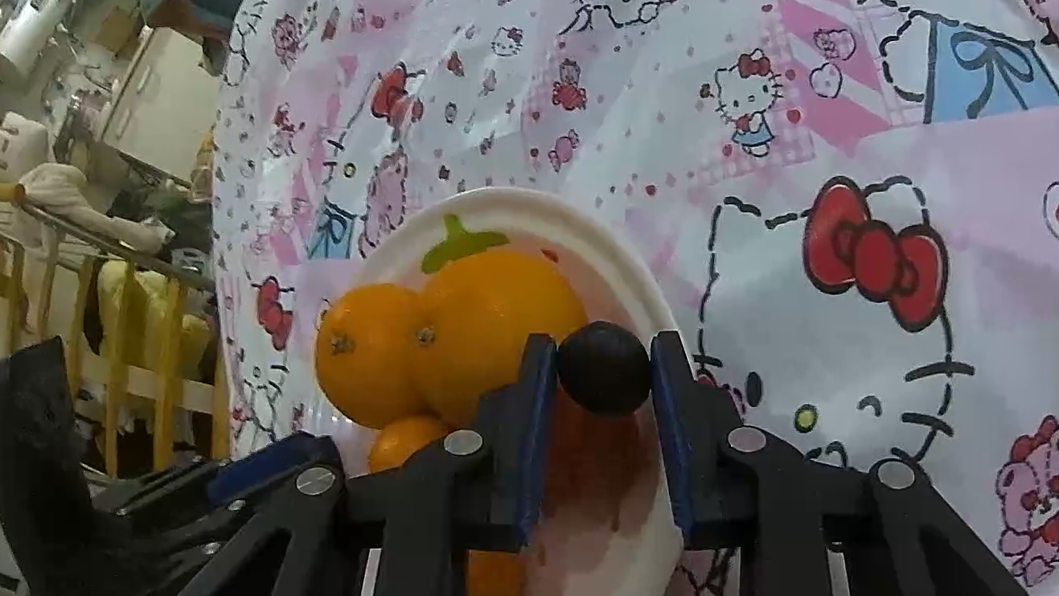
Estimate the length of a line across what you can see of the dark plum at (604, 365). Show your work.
Actual size ≈ 2.4 cm
Edge pixels: (604, 321), (604, 417)
Size in pixels = 417 − 321 = 96 px
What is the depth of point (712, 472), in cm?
7.1
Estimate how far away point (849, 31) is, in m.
0.141
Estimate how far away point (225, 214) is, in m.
0.364
